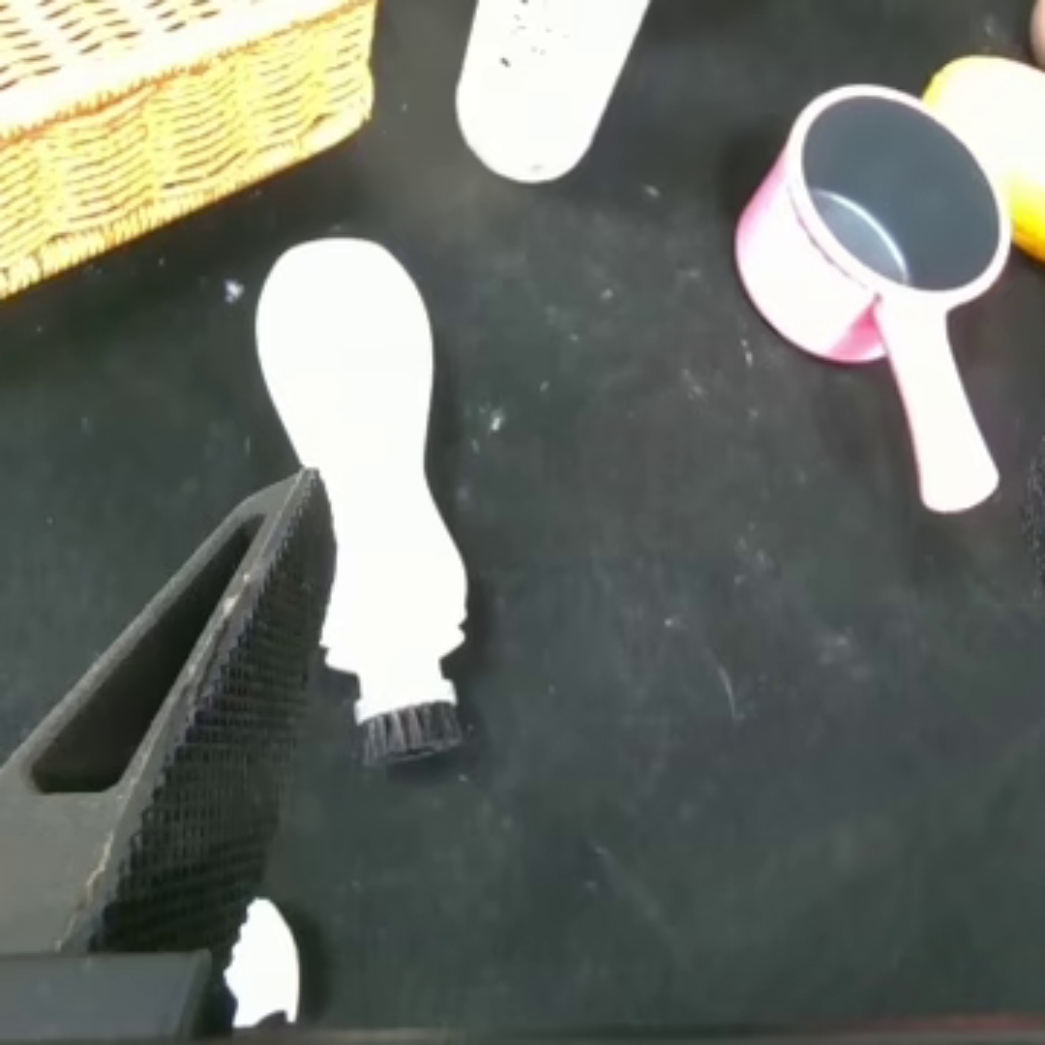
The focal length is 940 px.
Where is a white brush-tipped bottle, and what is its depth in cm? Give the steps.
Location: (341, 323)
Endpoints: (325, 243), (427, 752)
Size in the image = √((427 − 325)² + (752 − 243)²) = 519 px
Actual size ≈ 14.6 cm
Depth = focal length × actual size ÷ size in the image = 940 × 14.6 ÷ 519 = 26.4 cm
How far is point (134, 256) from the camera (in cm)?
28.7
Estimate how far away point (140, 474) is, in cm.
26.7
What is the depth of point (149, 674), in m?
0.086
